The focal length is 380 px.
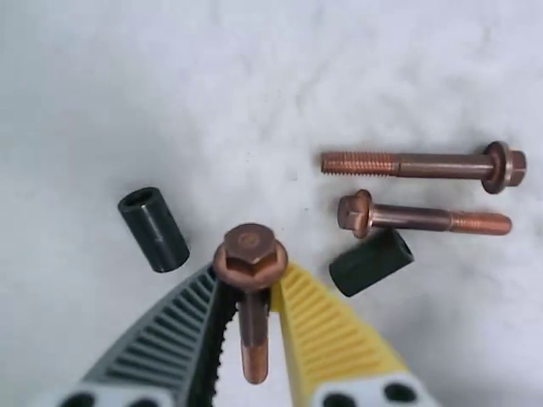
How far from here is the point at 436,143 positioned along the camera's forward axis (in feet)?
0.505

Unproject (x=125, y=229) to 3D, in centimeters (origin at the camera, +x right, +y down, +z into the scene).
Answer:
(-6.6, 1.1, 17.1)

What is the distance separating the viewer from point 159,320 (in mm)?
95

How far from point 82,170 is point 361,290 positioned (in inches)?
5.12

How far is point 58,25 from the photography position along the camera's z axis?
133 millimetres

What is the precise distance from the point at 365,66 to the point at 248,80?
0.043 meters

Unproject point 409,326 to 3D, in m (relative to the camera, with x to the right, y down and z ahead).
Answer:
(0.071, 0.063, 0.199)

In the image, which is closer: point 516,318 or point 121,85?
point 121,85

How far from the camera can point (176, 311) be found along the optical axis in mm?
97

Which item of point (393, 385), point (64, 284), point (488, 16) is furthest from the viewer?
point (64, 284)

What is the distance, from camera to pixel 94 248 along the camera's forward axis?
175mm

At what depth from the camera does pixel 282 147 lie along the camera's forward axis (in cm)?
15.5

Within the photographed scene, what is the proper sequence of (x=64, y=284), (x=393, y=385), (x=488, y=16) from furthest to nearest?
(x=64, y=284) → (x=488, y=16) → (x=393, y=385)

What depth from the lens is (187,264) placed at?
0.180 meters

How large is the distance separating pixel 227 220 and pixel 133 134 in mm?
52

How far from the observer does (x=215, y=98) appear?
0.146m

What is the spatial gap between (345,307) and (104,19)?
0.124m

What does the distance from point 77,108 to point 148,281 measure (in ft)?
0.275

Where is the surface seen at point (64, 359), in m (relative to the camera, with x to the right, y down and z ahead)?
(-0.112, 0.083, 0.207)

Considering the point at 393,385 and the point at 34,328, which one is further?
the point at 34,328

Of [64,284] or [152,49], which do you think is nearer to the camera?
[152,49]

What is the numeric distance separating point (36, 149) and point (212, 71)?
7.8cm

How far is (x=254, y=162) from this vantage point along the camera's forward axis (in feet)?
0.516
